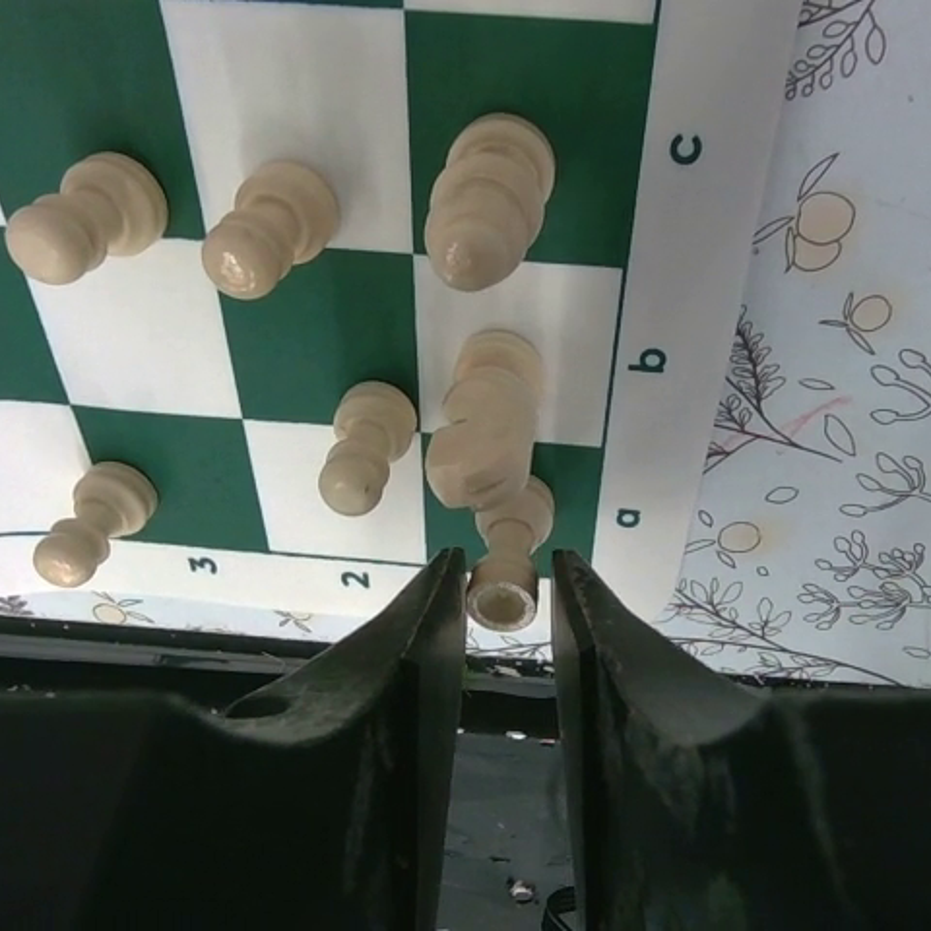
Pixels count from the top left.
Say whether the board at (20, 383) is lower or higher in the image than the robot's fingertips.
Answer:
In the image, the board at (20, 383) appears higher than the robot's fingertips.
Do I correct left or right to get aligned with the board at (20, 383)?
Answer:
For the board at (20, 383), it's left.
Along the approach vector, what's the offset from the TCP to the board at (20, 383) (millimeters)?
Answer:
Looks like 33 mm.
